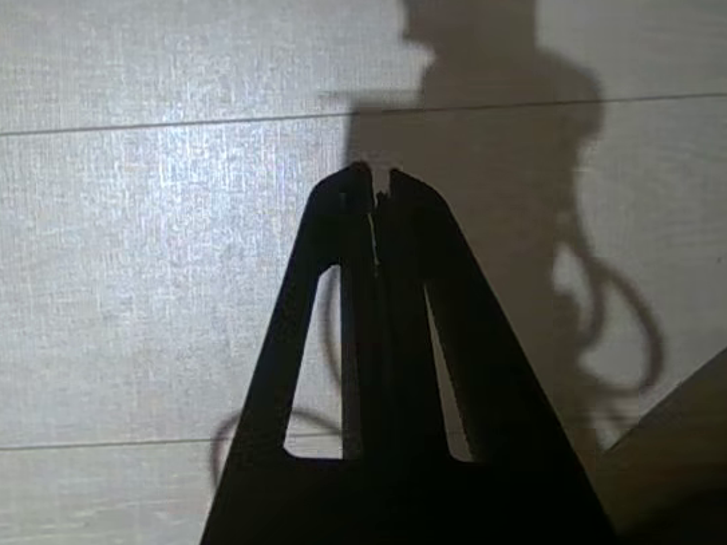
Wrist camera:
Estimate how far from the lens point column 510, row 164 is. Answer in a sentence.
The camera sees point column 510, row 164 at a depth of 20.6 in.
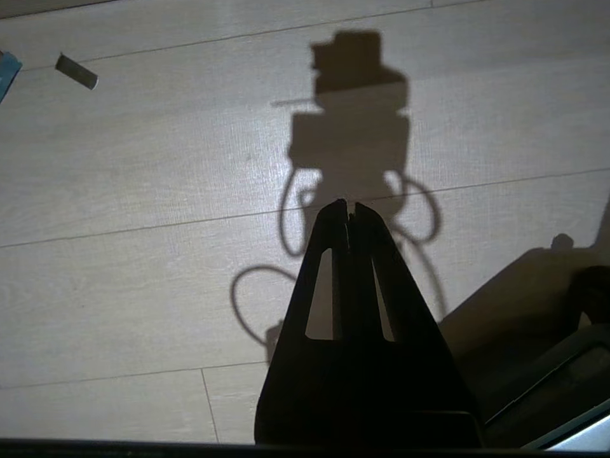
Estimate how far from the lens point column 562, row 93 is. Answer in a sentence.
The camera sees point column 562, row 93 at a depth of 17.6 in.
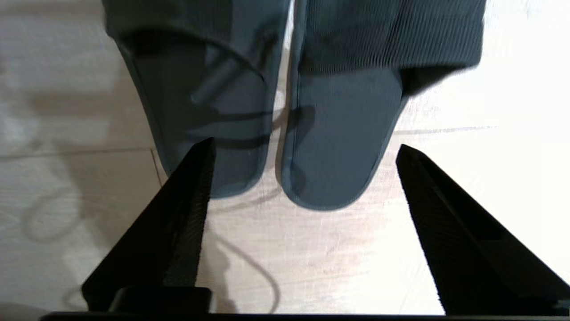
Estimate how far from the lens point column 327, row 79 is. Answer in a sentence.
The camera sees point column 327, row 79 at a depth of 6.8 in.
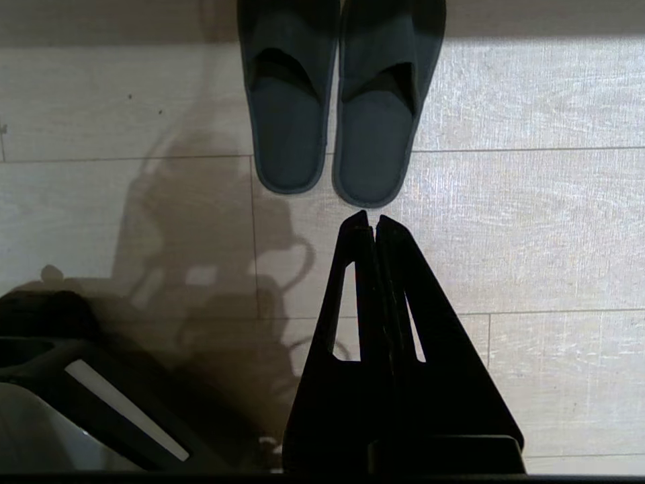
Estimate how far from the lens point column 580, row 447 is. Answer in a sentence.
The camera sees point column 580, row 447 at a depth of 21.5 in.
